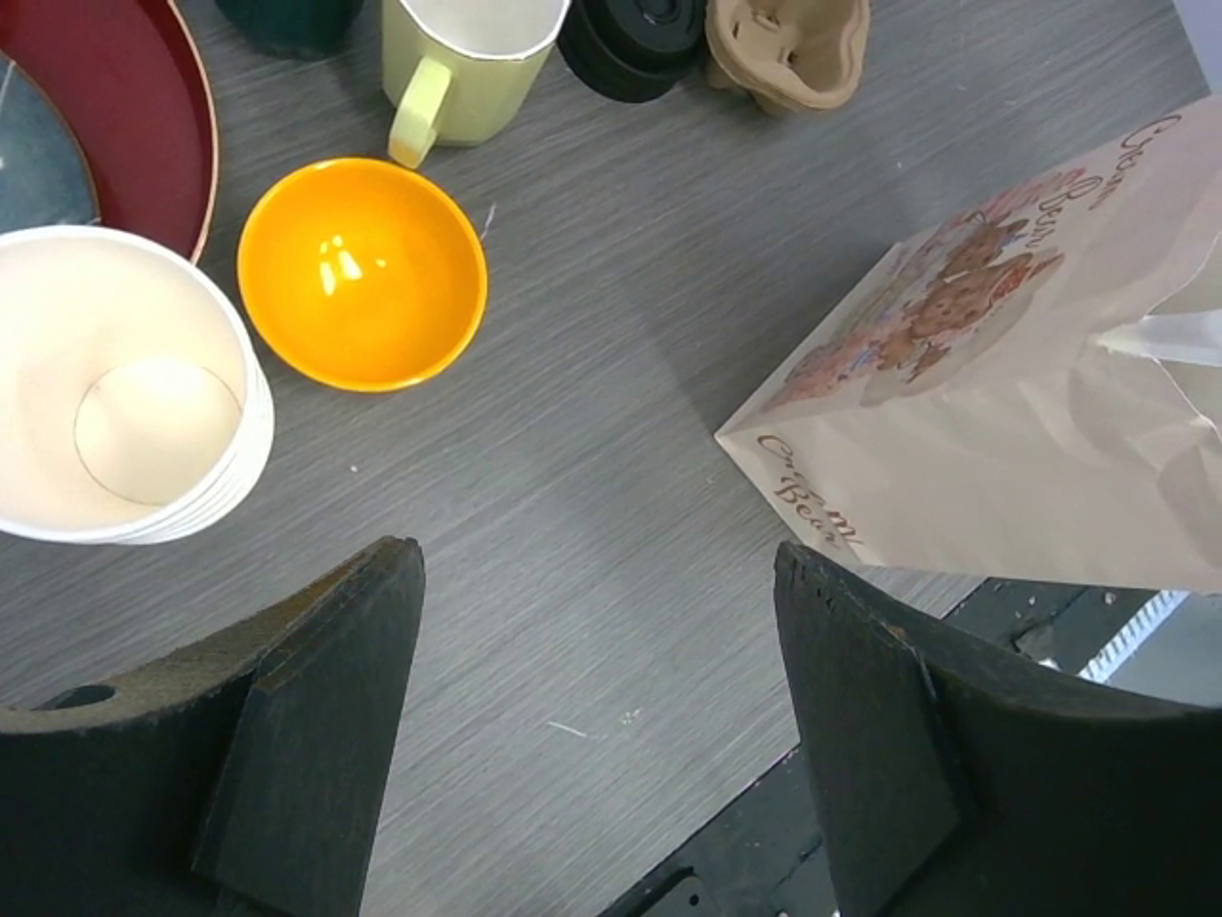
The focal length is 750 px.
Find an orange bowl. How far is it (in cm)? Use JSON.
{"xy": [363, 268], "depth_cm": 38.4}
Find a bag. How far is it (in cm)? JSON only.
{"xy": [1003, 409], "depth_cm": 28.3}
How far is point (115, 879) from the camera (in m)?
0.060
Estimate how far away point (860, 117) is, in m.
0.533
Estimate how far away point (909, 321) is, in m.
0.385
